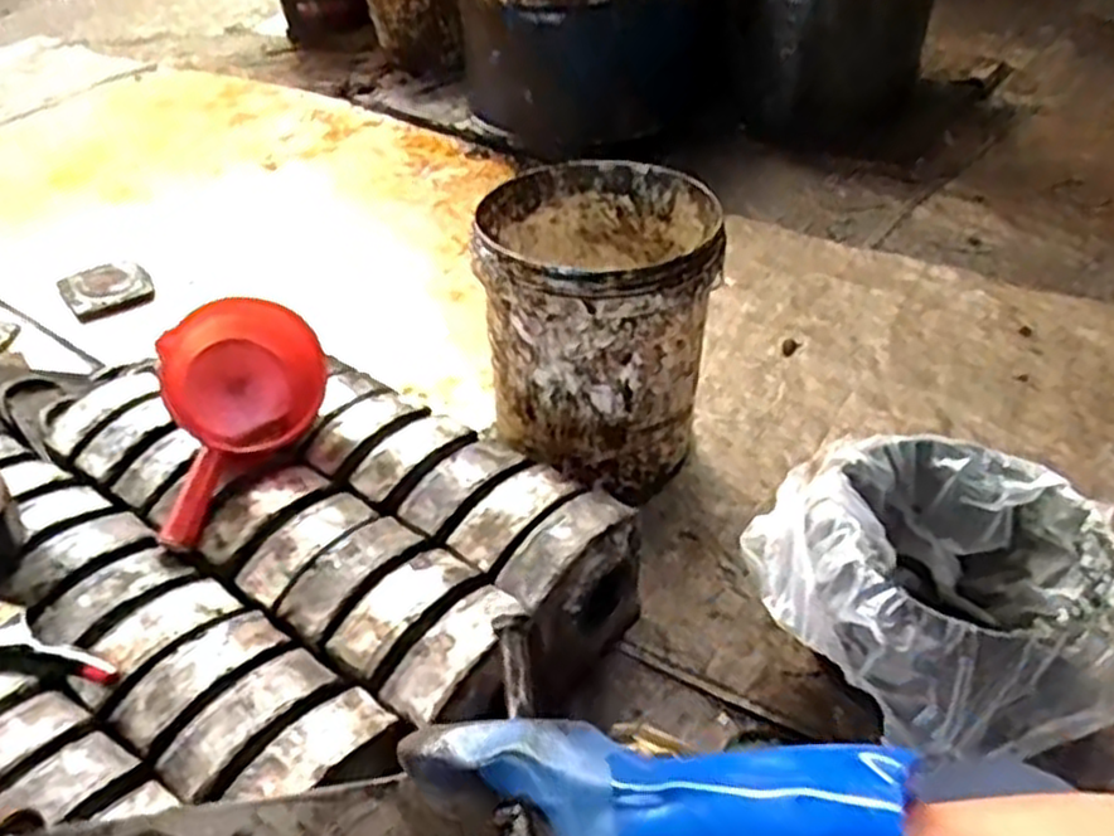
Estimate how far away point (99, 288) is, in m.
1.516
